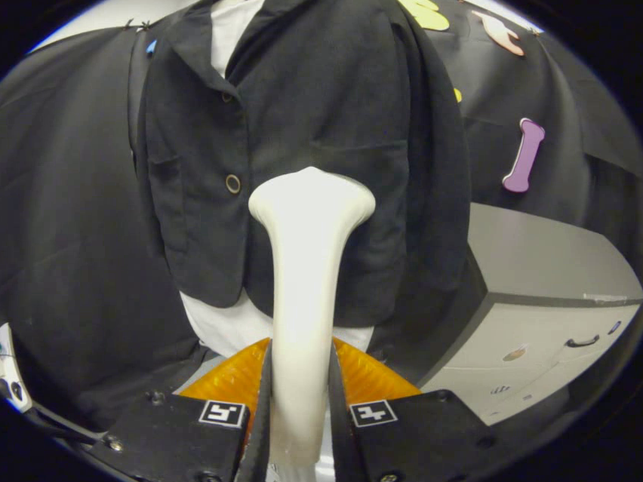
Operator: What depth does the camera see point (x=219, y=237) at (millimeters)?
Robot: 269 millimeters.
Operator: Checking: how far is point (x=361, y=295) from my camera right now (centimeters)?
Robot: 25.1 centimeters.
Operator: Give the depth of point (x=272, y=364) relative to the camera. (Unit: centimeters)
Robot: 10.9 centimeters.
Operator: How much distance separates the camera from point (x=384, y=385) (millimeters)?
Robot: 84 millimeters.
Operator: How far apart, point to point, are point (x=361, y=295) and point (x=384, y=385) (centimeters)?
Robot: 16.8 centimeters.
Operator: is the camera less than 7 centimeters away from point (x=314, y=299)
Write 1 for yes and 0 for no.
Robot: 0
